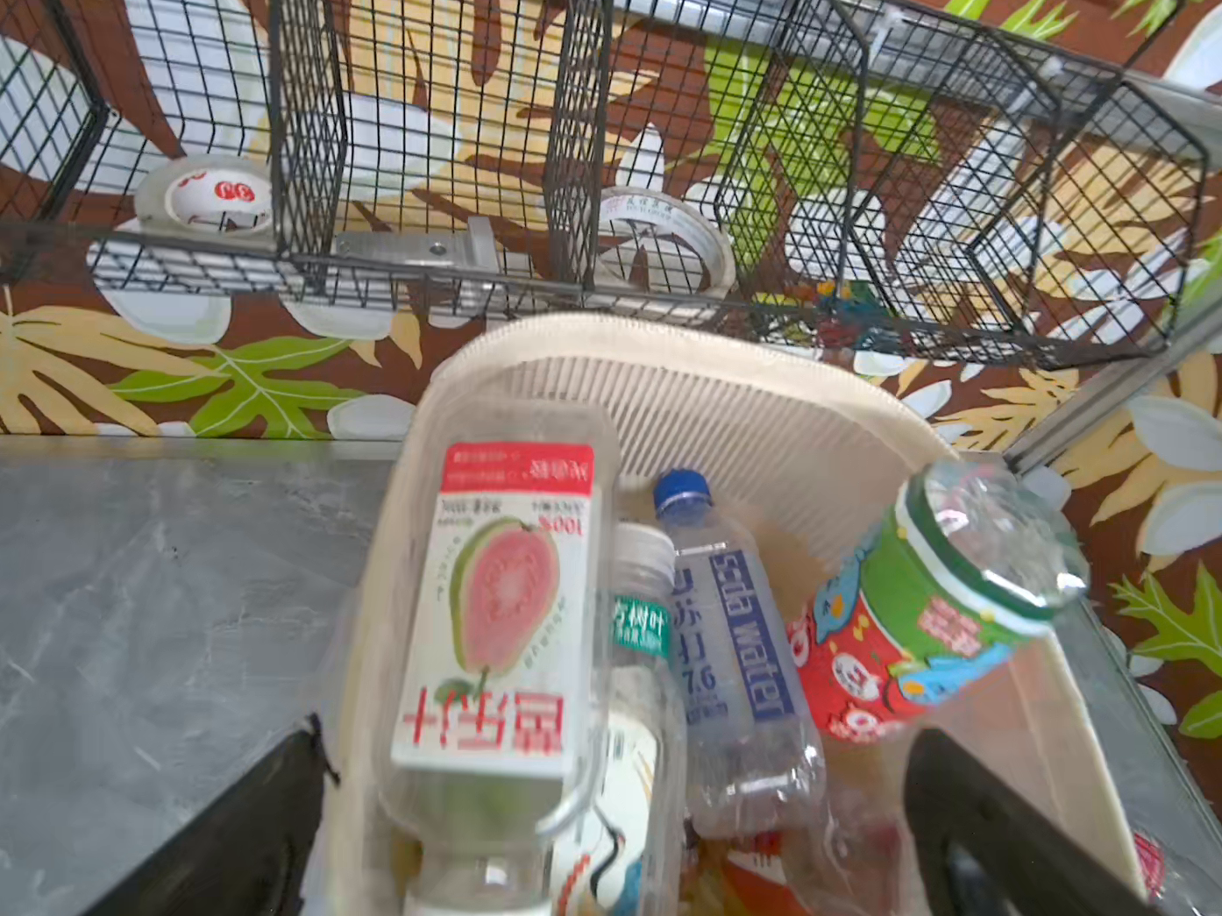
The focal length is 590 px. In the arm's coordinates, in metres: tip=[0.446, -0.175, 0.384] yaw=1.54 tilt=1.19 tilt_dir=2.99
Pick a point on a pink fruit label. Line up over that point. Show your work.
Pink fruit label: at (500, 616)
Spot straight below the gripper: (526, 844)
Gap right in the image ≈ -0.015 m
Gap up in the image ≈ 0.051 m
Image right, in the arm's axes = (cos(yaw), sin(yaw)) = (cos(1.54), sin(1.54)) = (0.031, 1.000)
Image up, in the arm's axes = (-sin(yaw), cos(yaw)) = (-1.000, 0.031)
Move = gap right · image right + gap up · image up = -0.015 · (0.031, 1.000) + 0.051 · (-1.000, 0.031) = (-0.051, -0.013) m
Target = tip + move = (0.446, -0.175) + (-0.051, -0.013) = (0.395, -0.188) m
Distance to move = √((-0.051)² + (-0.013)²) = 0.053 m
Lined up before moving (within 0.02 m)? 0.053 ≥ 0.02, so no
